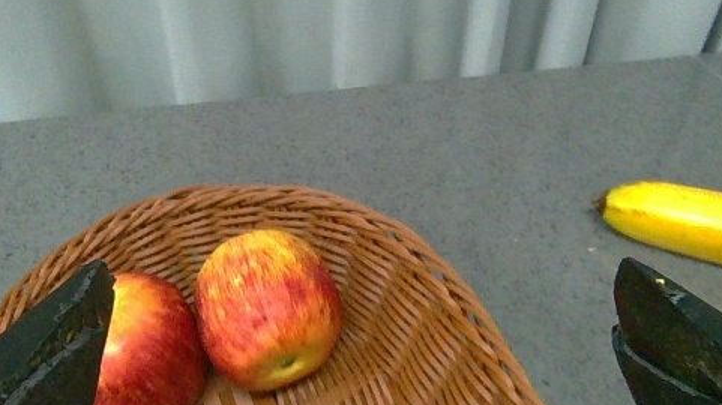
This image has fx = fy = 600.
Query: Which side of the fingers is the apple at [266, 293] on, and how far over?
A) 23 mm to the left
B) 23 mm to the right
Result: A)
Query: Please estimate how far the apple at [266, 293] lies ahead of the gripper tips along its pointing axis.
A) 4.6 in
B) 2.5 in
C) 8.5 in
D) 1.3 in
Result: A)
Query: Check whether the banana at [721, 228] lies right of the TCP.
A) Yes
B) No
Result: A)
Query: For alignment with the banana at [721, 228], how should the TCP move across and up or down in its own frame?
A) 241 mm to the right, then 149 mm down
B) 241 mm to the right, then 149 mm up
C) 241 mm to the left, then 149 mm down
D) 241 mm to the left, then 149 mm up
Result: A)
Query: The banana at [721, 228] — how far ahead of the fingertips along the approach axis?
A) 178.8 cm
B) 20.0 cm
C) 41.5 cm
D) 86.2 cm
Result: B)
